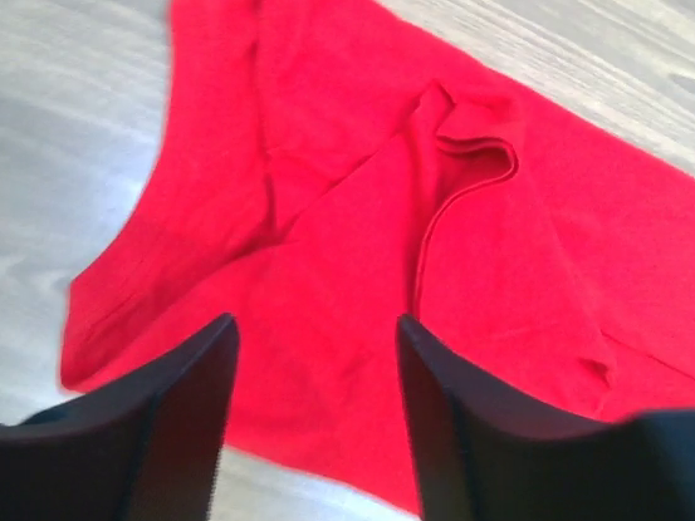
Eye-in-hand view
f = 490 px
Between pixel (258,362) and pixel (605,176), the one lying at greater depth is pixel (605,176).
From the lens, pixel (200,92) is about 24.3 cm away.
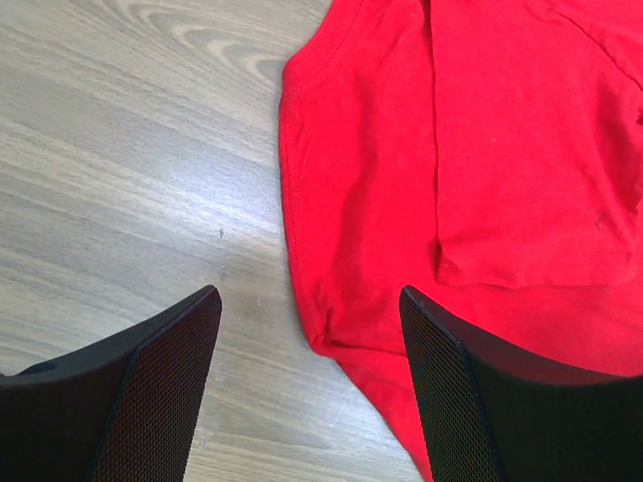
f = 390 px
From the lens, pixel (326,357) is about 25.1 cm away.
